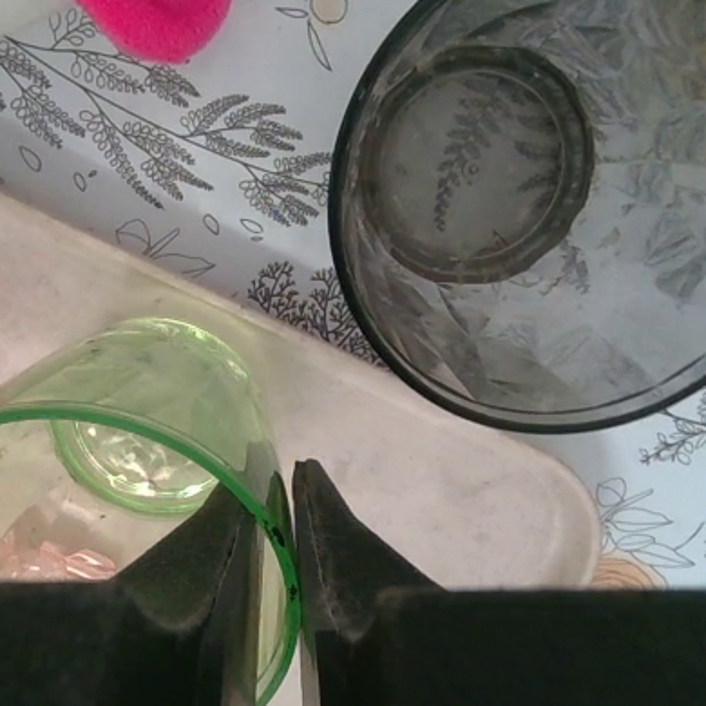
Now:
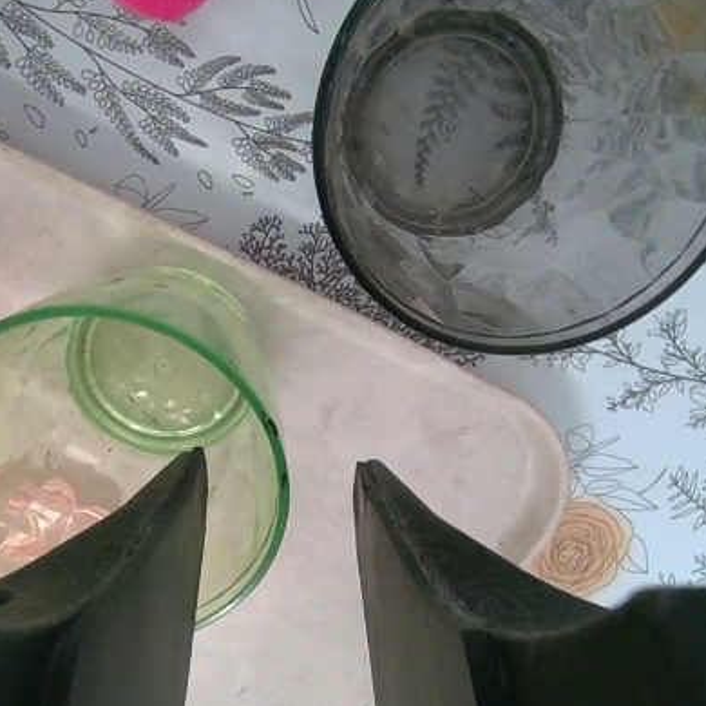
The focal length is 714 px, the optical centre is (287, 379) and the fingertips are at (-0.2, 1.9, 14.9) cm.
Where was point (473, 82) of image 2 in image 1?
[497, 120]
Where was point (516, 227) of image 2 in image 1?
[544, 275]
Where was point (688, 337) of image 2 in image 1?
out of view
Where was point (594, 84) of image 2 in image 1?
[629, 122]
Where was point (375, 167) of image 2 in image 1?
[392, 210]
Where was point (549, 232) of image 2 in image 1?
[581, 283]
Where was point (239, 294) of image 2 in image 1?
[245, 348]
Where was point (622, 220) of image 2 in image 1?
[664, 274]
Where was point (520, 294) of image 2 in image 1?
[551, 352]
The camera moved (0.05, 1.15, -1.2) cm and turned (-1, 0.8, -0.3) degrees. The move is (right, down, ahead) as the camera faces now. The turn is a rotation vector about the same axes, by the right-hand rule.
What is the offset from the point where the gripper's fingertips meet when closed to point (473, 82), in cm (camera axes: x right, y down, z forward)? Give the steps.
Match in image 1: (497, 120)
Lens distortion: small
Without the rotation = (497, 120) rotated by (1, -0.8, 0.3) degrees = (489, 108)
Disparity in y = 108 - 82 = 26 px
Pixels from centre = 108 - 379 = -271 px
Depth = (focal length * move down - pixels from centre * move ahead) / disparity = (714 * 1.15 - (-271) * (-1.2)) / 26 = (821.1 - 325.2) / 26 = 495.9 / 26 = 19.1 cm
Right of the camera = (x - centre x) * depth / focal length = (473 - 287) * 19.1 / 714 = 5.0 cm
Down from the camera = (y - centre y) * depth / focal length = (82 - 379) * 19.1 / 714 = -7.9 cm
From the fingertips = (right, down, depth) - fingertips = (5.0, -7.9, 19.1) - (-0.2, 1.9, 14.9) = (5.2, -9.8, 4.2) cm
If I closed now, would that point be between the fingertips? no
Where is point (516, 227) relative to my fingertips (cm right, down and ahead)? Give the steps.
Match in image 1: (544, 275)
Lens distortion: small
Without the rotation = (544, 275) rotated by (1, -0.8, 0.3) degrees = (534, 264)
Disparity in y = 264 - 227 = 37 px
Pixels from centre = 264 - 379 = -115 px
Depth = (focal length * move down - pixels from centre * move ahead) / disparity = (714 * 1.15 - (-115) * (-1.2)) / 37 = (821.1 - 138) / 37 = 683.1 / 37 = 18.5 cm
Right of the camera = (x - centre x) * depth / focal length = (516 - 287) * 18.5 / 714 = 5.9 cm
Down from the camera = (y - centre y) * depth / focal length = (227 - 379) * 18.5 / 714 = -3.9 cm
From the fingertips = (right, down, depth) - fingertips = (5.9, -3.9, 18.5) - (-0.2, 1.9, 14.9) = (6.1, -5.8, 3.6) cm
If I closed now, would that point be between the fingertips? no
